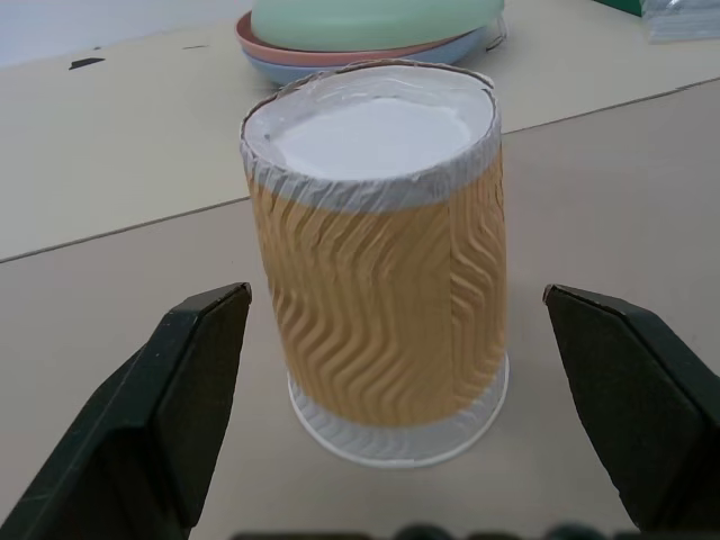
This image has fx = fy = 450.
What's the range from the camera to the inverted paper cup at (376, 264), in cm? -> Approx. 9.0 centimeters.
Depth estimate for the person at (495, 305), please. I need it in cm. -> Not in this picture.
